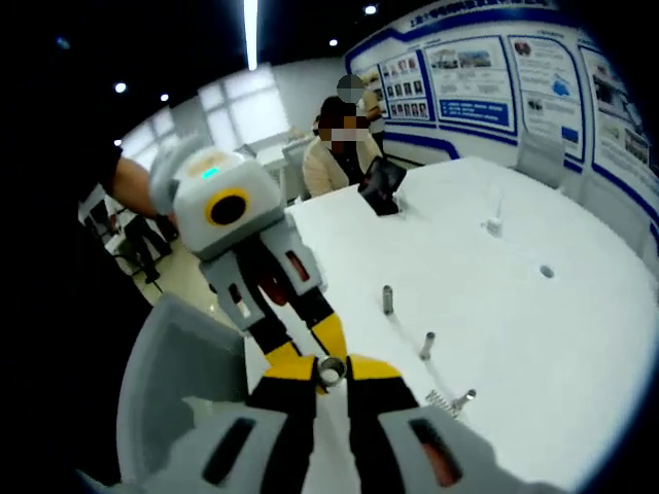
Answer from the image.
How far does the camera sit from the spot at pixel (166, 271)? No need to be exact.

2.3 m.

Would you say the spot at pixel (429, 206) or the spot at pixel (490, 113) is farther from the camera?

The spot at pixel (490, 113).

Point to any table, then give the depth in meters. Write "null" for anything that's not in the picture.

(387, 297), 0.3 m

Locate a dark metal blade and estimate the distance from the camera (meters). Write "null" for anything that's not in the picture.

null

